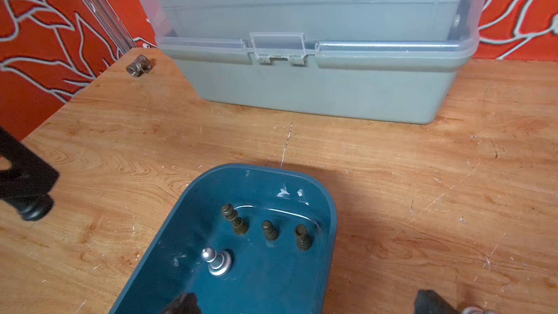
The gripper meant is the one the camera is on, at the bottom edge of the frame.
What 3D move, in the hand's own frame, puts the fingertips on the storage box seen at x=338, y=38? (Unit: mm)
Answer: The TCP reaches the storage box seen at x=338, y=38 after a tool-frame translation of 35 millimetres to the right, 90 millimetres up and 251 millimetres forward.
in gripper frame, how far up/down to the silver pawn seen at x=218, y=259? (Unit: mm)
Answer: The up/down move of the end effector in its own frame that lines it up with the silver pawn seen at x=218, y=259 is 107 millimetres down.
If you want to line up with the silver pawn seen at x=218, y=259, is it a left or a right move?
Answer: To line up with the silver pawn seen at x=218, y=259, the gripper must shift left.
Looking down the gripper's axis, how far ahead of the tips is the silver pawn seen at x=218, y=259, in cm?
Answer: For the fingertips to be even with the silver pawn seen at x=218, y=259, the arm must advance 12.3 centimetres.
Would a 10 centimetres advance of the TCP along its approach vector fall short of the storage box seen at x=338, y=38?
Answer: yep
